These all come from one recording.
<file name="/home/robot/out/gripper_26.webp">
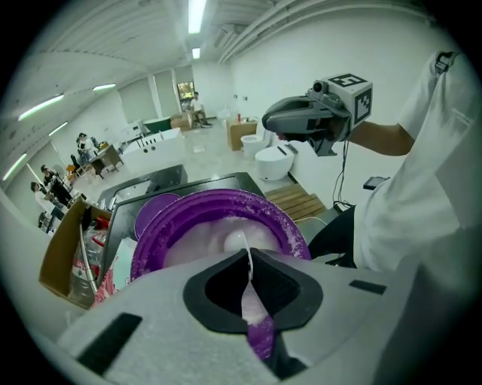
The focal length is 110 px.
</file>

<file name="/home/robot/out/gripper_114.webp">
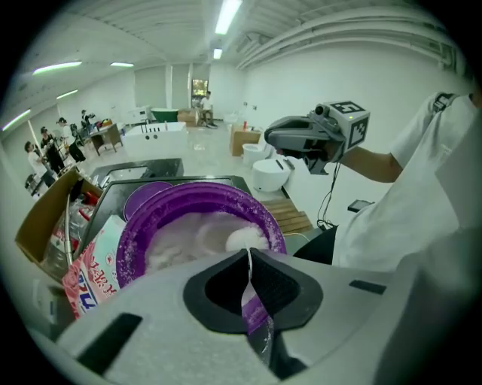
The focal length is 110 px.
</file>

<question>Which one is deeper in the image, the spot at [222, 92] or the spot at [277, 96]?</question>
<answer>The spot at [222, 92].</answer>
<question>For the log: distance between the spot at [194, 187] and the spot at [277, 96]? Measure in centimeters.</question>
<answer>285.7 cm.</answer>
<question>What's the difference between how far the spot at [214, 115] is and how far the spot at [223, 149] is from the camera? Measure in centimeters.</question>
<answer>129.7 cm.</answer>
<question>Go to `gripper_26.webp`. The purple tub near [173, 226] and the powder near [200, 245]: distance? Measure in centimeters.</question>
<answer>4.5 cm.</answer>
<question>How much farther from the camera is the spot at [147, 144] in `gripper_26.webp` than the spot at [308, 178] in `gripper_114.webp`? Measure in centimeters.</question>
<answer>37.4 cm.</answer>
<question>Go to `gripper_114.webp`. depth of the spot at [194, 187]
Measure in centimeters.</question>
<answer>14.5 cm.</answer>
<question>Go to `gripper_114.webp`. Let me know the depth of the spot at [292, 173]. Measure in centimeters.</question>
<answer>177.0 cm.</answer>
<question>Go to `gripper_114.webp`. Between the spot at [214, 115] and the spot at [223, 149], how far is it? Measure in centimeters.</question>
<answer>253.8 cm.</answer>
